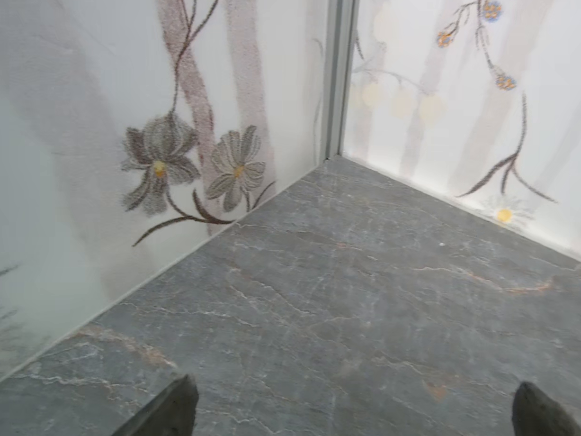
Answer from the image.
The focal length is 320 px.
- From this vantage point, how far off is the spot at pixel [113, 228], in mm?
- 357 millimetres
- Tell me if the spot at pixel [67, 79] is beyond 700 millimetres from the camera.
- no
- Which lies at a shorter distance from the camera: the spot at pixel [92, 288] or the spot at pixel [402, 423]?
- the spot at pixel [402, 423]
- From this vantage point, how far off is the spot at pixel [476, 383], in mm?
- 256 millimetres
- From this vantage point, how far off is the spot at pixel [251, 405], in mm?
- 259 millimetres
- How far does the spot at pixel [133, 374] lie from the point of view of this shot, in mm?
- 283 millimetres
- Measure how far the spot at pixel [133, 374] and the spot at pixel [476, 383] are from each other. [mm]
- 286 millimetres
